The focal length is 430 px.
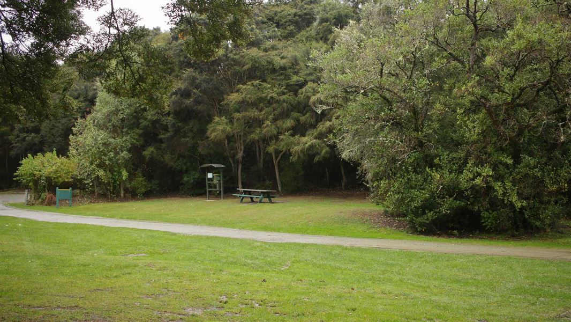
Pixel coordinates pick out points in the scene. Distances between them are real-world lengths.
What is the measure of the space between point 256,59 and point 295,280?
1012 inches

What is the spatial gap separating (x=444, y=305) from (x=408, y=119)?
36.0 feet

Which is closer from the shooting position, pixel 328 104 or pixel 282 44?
pixel 328 104

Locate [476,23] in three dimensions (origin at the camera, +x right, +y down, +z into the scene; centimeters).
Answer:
(687, -492, 1562)

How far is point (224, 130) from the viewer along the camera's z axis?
3127 cm

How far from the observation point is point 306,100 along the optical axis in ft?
101

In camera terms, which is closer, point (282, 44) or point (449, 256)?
point (449, 256)

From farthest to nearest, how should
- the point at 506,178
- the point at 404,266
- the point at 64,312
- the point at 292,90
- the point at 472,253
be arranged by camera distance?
the point at 292,90 → the point at 506,178 → the point at 472,253 → the point at 404,266 → the point at 64,312

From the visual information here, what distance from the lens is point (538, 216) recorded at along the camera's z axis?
49.7 feet

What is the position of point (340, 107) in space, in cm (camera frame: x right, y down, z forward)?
(263, -255, 2058)

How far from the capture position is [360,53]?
56.7 feet

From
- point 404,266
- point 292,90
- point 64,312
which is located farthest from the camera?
point 292,90

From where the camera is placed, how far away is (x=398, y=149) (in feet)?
54.3

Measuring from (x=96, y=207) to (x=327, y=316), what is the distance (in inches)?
928

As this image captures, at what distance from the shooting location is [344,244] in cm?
1256

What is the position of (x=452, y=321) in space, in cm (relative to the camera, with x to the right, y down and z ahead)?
(231, 221, 600)

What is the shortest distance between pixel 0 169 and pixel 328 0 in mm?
44334

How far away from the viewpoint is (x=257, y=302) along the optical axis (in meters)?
6.70

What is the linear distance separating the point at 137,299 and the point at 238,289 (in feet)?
5.48

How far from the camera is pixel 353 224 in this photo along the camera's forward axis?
17.6m

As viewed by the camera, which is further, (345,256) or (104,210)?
(104,210)

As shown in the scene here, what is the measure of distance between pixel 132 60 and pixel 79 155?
24339mm

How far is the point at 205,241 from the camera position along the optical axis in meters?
12.7
